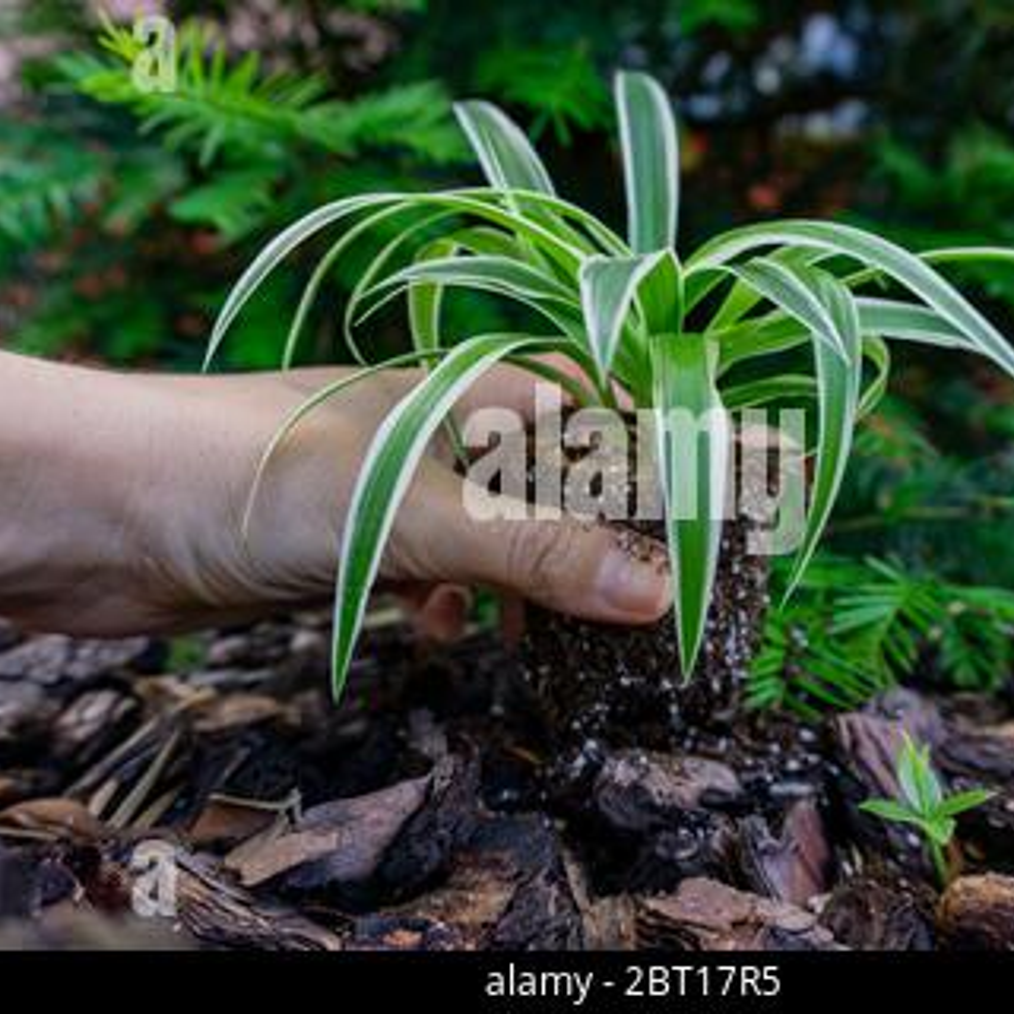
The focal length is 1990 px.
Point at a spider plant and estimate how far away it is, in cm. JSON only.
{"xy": [638, 331], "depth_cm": 49.4}
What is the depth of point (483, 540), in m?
0.501
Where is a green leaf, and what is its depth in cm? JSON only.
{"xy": [901, 274], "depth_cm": 46.3}
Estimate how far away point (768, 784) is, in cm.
51.7
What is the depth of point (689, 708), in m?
0.525
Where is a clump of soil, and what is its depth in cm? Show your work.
Location: (648, 657)
Edges: (565, 749), (752, 521)
Size in pixels = √((752 − 565)² + (749 − 521)²) = 295 px
True size ≈ 7.8 cm
Distance from the camera = focal length × true size ÷ size in pixels = 1990 × 7.8 ÷ 295 = 52.6 cm
